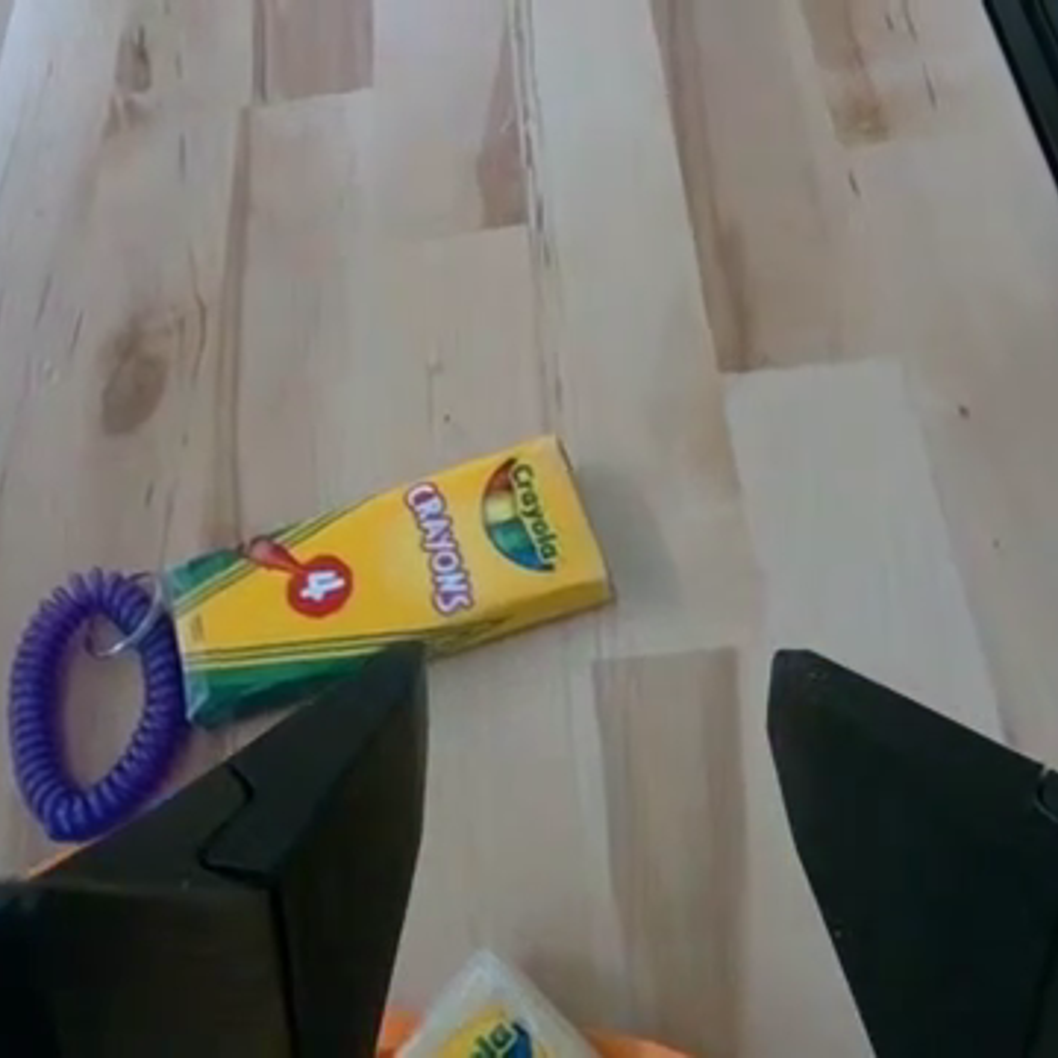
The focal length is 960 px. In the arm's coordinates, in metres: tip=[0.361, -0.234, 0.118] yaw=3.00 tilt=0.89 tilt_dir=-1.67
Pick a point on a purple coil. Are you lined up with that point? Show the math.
Purple coil: pixel (80, 812)
Where the gripper would land if lowered vertically: (584, 878)
Error right in the image ≈ -0.108 m
Error up in the image ≈ 0.014 m
Image right, in the arm's axes = (cos(yaw), sin(yaw)) = (cos(3.00), sin(3.00)) = (-0.990, 0.141)
Image up, in the arm's axes = (-sin(yaw), cos(yaw)) = (-0.141, -0.990)
Move = error right * image right + error up * image up = -0.108 * (-0.990, 0.141) + 0.014 * (-0.141, -0.990) = (0.105, -0.029) m
Goal = tip + move = (0.361, -0.234) + (0.105, -0.029) = (0.466, -0.263) m
Distance to move = sqrt(0.105^2 + (-0.029)^2) = 0.109 m
Lined up (within 0.02 m)? 0.109 >= 0.02, so no
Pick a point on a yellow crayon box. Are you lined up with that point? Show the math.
Yellow crayon box: pixel (448, 562)
Where the gripper would land if lowered vertically: (584, 878)
Error right in the image ≈ -0.027 m
Error up in the image ≈ 0.064 m
Image right, in the arm's axes = (cos(yaw), sin(yaw)) = (cos(3.00), sin(3.00)) = (-0.990, 0.141)
Image up, in the arm's axes = (-sin(yaw), cos(yaw)) = (-0.141, -0.990)
Move = error right * image right + error up * image up = -0.027 * (-0.990, 0.141) + 0.064 * (-0.141, -0.990) = (0.018, -0.067) m
Goal = tip + move = (0.361, -0.234) + (0.018, -0.067) = (0.379, -0.301) m
Distance to move = sqrt(0.018^2 + (-0.067)^2) = 0.069 m
Lined up (within 0.02 m)? 0.069 >= 0.02, so no
